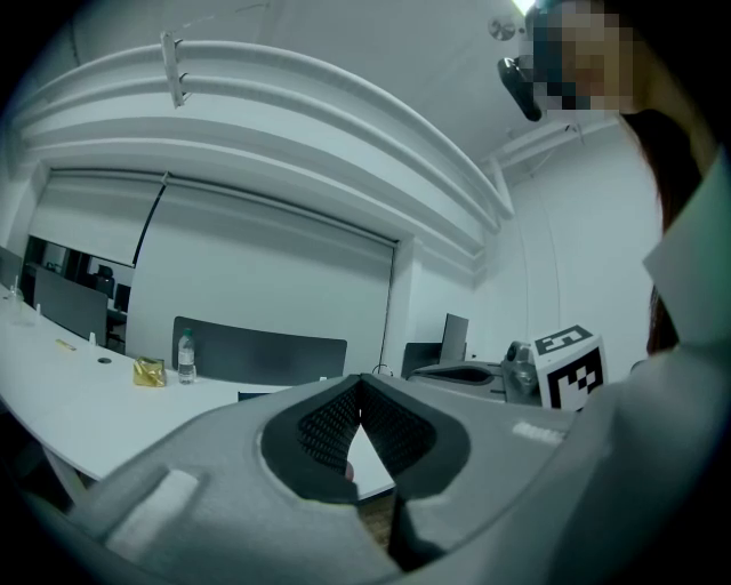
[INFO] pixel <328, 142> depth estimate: 34.4 inches.
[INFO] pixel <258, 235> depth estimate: 37.3 inches.
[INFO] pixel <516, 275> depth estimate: 57.0 inches.
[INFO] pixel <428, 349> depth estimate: 47.0 inches.
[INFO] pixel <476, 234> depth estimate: 65.5 inches.
